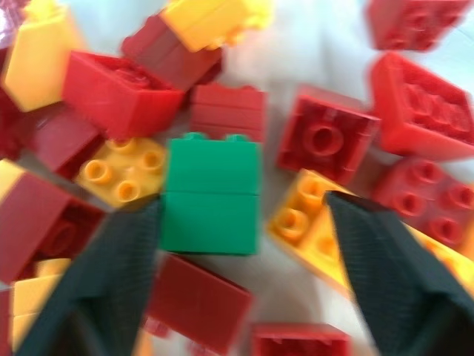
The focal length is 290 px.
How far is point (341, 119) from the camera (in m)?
0.115
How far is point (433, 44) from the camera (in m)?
0.141
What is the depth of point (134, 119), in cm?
10.2
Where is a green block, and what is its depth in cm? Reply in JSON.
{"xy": [203, 222], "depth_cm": 9.6}
